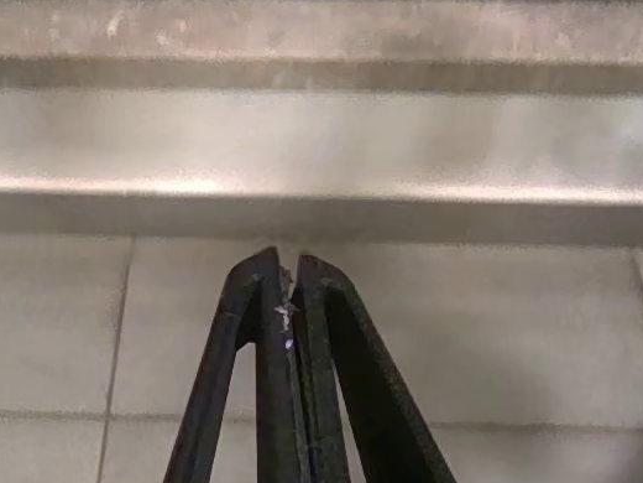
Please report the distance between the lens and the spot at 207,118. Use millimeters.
About 853 mm.

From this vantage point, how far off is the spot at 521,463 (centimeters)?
About 81.6 cm.

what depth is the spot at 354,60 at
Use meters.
About 0.773 m.

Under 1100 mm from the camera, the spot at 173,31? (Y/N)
Y.

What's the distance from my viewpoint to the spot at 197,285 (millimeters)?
About 918 mm.

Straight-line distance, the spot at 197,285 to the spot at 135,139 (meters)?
About 0.177 m.

